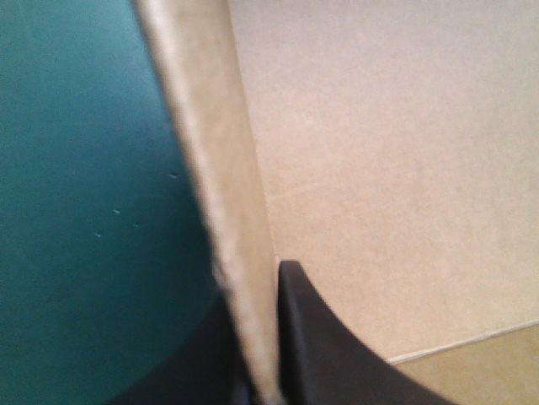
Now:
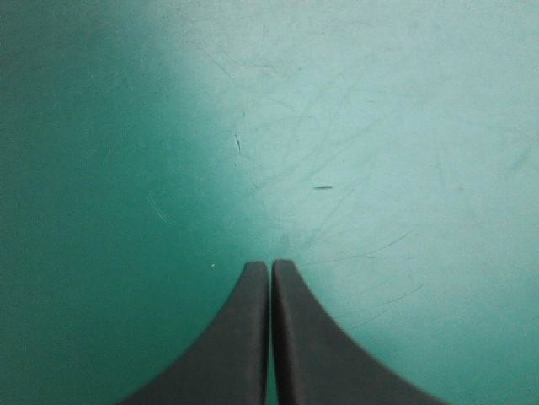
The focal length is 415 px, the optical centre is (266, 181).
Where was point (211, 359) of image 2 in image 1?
on the gripper
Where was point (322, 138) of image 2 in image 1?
out of view
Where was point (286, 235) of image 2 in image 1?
out of view
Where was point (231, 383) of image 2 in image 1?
on the gripper
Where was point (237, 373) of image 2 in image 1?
on the gripper
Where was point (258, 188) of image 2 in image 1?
out of view
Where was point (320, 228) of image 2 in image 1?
out of view
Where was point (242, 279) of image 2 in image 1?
on the gripper
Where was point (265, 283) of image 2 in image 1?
on the gripper
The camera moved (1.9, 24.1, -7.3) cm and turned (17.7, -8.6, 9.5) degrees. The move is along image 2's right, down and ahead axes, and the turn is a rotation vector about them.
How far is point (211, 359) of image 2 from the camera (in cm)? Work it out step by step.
Match in image 1: it moves with the camera, so can't triangulate
Depth by eye ≈ 7.1 cm
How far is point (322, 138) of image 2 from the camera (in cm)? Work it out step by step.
Match in image 1: out of view, so can't triangulate
Depth by eye ≈ 21.2 cm
